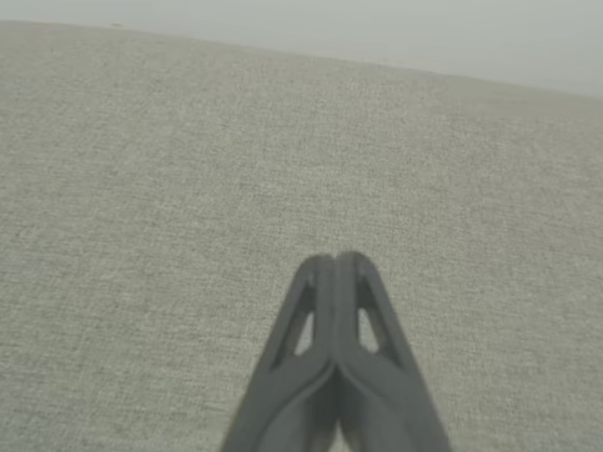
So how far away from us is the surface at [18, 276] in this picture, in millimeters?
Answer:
250 mm.
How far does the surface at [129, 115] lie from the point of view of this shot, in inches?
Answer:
14.0 in.
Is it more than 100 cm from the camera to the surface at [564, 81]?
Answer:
No.
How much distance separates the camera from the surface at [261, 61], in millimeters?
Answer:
449 mm.
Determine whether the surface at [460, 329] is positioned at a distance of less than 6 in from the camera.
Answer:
No.
